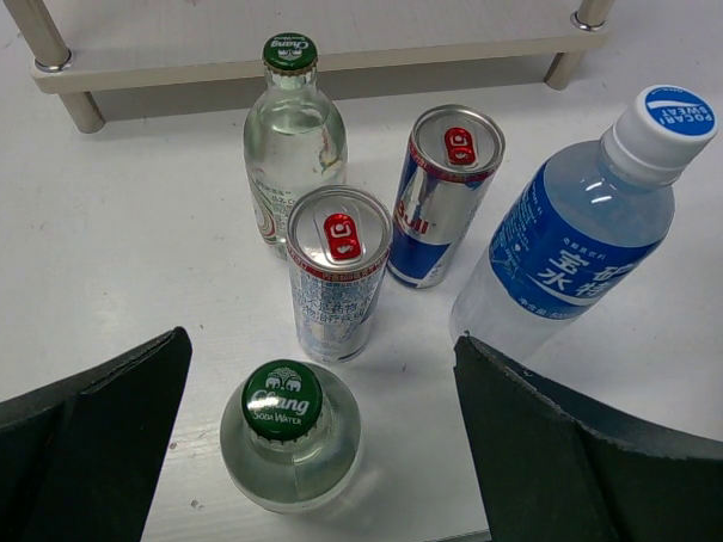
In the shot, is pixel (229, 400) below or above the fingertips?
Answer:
below
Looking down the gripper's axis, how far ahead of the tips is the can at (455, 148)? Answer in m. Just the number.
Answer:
0.140
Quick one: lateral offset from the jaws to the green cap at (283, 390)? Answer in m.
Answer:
0.012 left
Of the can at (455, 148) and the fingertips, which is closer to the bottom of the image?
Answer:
the fingertips
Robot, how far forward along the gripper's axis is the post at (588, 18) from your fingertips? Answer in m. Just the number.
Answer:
0.365
